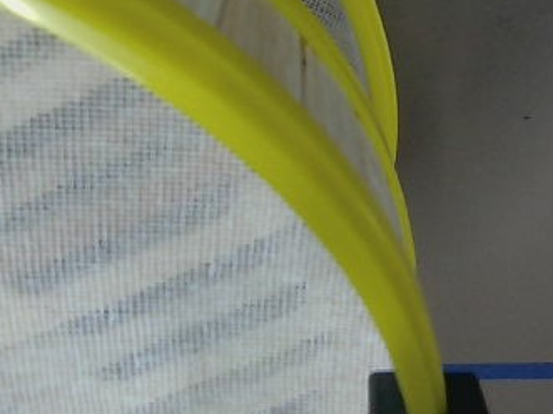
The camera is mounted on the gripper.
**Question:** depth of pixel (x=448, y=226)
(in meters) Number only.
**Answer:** 0.296

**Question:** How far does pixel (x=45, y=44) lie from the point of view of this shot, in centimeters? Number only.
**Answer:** 14.8

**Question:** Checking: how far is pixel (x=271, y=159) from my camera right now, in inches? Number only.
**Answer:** 4.4

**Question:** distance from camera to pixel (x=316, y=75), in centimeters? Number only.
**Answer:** 13.5

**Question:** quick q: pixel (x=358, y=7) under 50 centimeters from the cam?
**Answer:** yes

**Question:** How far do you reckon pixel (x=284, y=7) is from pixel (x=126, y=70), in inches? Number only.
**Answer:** 1.8

